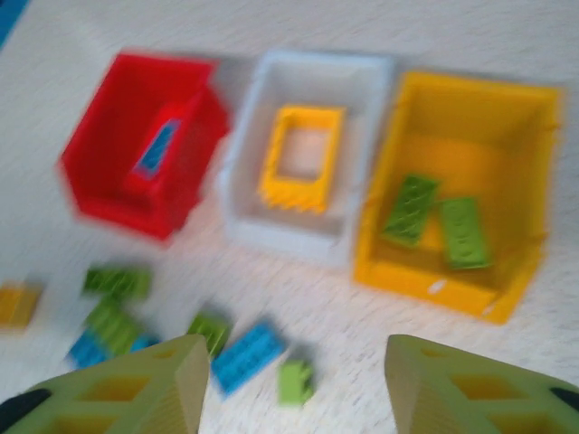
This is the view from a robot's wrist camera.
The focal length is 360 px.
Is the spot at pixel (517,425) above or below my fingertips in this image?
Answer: below
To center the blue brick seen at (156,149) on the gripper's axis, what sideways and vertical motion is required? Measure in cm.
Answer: left: 15.1 centimetres, then down: 2.9 centimetres
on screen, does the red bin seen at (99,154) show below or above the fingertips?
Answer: above
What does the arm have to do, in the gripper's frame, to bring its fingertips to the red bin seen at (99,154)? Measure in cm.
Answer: left: 20.5 centimetres, then down: 3.0 centimetres, then forward: 29.7 centimetres
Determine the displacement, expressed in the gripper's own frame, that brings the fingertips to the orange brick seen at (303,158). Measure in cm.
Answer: right: 1.1 centimetres, then down: 3.5 centimetres, then forward: 29.8 centimetres
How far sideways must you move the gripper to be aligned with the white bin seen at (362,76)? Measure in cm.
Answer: right: 6.2 centimetres
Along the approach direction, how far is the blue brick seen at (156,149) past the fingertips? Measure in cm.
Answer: 31.2 centimetres
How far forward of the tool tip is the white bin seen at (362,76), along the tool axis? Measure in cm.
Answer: 27.4 centimetres
